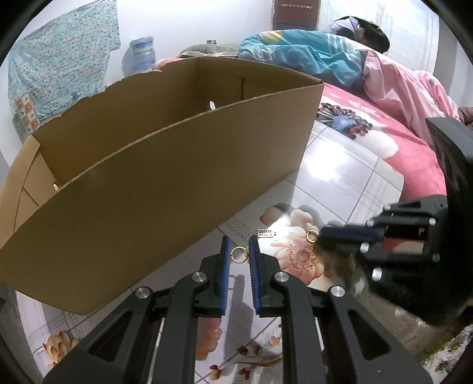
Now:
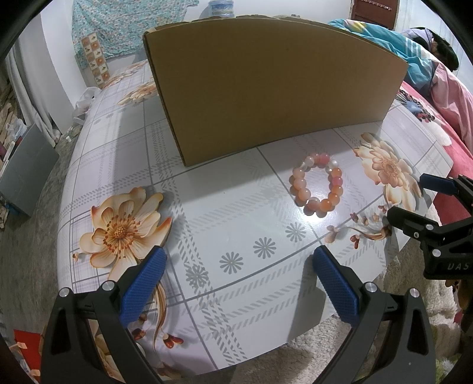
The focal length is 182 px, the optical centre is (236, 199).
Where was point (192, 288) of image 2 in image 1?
out of view
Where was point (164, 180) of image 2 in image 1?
[75, 326]
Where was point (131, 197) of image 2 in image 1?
[61, 339]
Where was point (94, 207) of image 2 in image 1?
[44, 344]
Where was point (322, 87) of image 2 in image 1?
[161, 219]
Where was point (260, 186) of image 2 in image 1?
hidden
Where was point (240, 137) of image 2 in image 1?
[107, 292]
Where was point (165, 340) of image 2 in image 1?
out of view
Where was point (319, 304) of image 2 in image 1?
out of view
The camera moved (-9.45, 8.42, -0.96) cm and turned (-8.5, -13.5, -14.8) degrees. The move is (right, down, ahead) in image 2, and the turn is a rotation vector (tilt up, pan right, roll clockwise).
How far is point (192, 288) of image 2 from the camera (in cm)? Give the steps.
Same point in image 1: out of view, so can't triangulate
Estimated depth ≈ 10.6 cm
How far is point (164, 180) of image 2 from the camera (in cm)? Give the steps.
Same point in image 1: (75, 326)
Lens distortion: too large to triangulate
Estimated depth ≈ 15.0 cm
